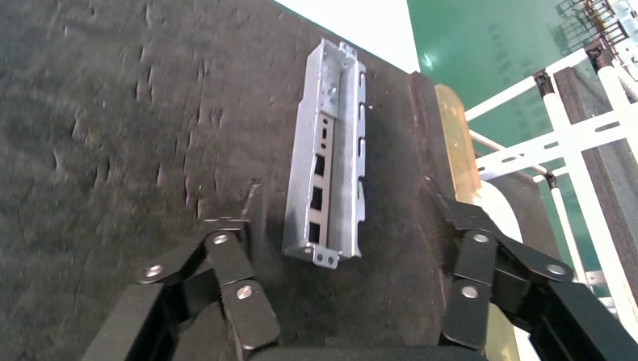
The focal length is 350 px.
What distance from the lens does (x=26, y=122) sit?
4.76 inches

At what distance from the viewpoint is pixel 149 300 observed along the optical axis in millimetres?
90

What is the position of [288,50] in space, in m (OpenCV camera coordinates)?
(-0.019, -0.080, 0.216)

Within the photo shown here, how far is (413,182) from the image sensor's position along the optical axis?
0.245 metres

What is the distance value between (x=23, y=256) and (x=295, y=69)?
15.9 centimetres

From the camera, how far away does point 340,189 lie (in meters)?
0.179

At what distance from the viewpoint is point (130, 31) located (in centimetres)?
15.6

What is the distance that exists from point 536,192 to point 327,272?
1.490 metres

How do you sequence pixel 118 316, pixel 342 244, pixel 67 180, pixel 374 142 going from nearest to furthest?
pixel 118 316
pixel 67 180
pixel 342 244
pixel 374 142

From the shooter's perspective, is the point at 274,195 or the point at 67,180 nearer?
the point at 67,180

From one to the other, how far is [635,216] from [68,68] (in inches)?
35.90

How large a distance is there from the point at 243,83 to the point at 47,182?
9.9 cm

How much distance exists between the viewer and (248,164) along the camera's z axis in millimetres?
171

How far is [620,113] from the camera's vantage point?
34.1 centimetres

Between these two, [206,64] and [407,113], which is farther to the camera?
[407,113]

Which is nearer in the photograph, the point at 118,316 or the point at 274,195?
the point at 118,316

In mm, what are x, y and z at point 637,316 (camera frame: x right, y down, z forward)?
(565, 241, 614)

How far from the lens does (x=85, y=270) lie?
0.116m

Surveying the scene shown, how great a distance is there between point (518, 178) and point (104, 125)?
4.768ft

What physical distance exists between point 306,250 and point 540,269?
0.091 metres

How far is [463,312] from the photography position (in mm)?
85

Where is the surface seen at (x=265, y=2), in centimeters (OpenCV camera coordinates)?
(-3.3, -11.1, 21.9)

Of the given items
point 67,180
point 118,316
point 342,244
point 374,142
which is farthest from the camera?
point 374,142
